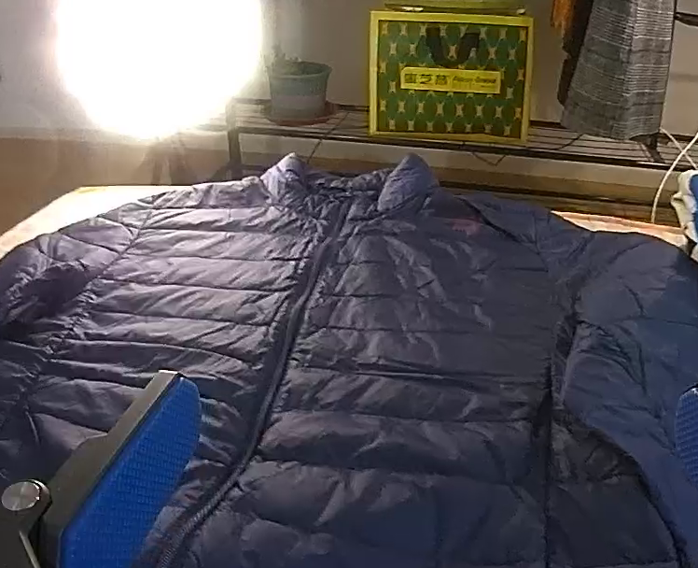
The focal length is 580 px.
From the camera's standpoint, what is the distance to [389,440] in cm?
35.6

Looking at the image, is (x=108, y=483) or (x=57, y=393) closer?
(x=108, y=483)

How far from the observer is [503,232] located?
1.933ft

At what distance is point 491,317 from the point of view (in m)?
0.473

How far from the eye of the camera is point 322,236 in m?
0.623

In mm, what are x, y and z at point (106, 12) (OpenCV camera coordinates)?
(-407, -416, 798)

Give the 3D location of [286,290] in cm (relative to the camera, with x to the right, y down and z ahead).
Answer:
(-5.8, 0.6, 53.1)

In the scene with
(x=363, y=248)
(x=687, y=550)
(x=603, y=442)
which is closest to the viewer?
(x=687, y=550)

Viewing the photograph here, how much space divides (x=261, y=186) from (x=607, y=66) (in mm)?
632

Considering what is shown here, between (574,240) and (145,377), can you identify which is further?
(574,240)

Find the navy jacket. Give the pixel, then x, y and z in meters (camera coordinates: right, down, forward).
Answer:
(392, 400), at (0.028, 0.080, 0.392)

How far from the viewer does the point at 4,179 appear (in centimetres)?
189.3

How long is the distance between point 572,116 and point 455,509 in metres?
0.862

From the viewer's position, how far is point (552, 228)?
580 mm

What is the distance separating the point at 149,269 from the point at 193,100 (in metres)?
0.408

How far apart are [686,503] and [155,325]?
16.84 inches

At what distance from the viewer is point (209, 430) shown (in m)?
0.374

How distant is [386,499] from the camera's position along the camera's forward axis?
31.4 cm
